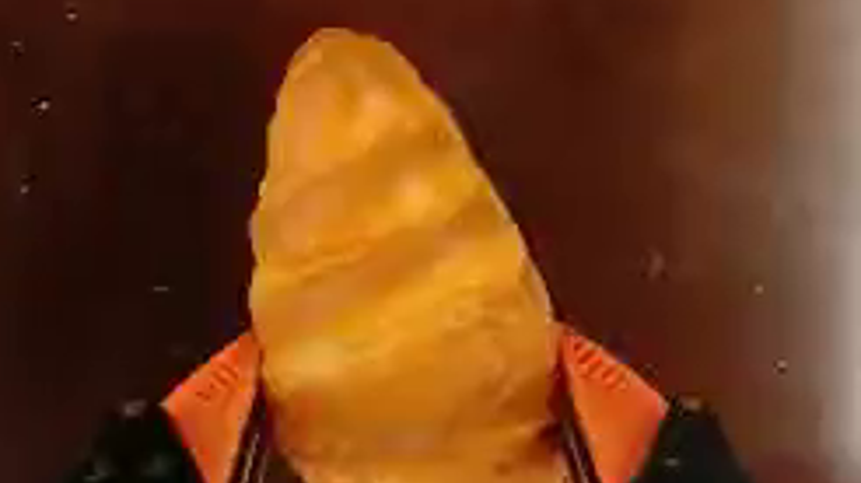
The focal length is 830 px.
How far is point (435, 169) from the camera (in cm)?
16.7
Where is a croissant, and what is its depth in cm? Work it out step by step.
Pixel: (404, 327)
Edge pixels: (258, 333), (552, 319)
Size in the image = √((552 - 258)² + (333 - 319)²) = 294 px
Physical size ≈ 6.0 cm
Distance from the camera = focal length × physical size / size in the image = 830 × 6.0 / 294 = 16.9 cm
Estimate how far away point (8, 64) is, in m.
0.215
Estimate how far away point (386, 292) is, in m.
0.162
